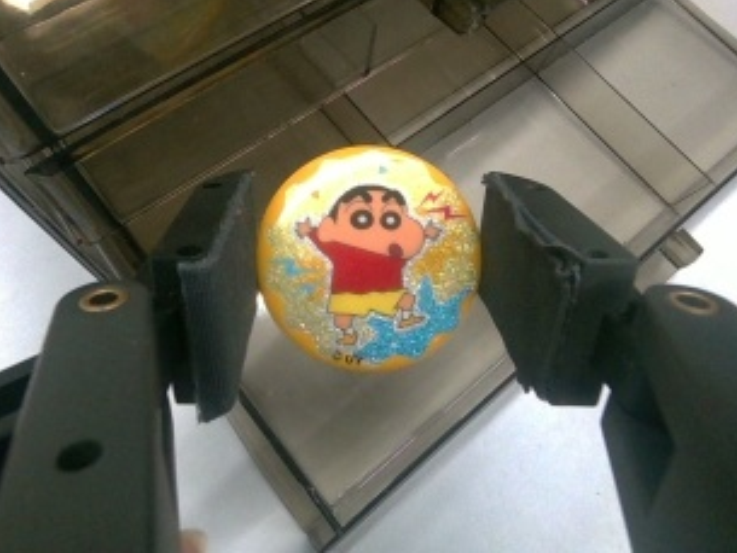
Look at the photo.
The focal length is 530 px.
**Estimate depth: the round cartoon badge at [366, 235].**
about 103 mm

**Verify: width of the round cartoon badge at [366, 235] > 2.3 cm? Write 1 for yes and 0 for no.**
1

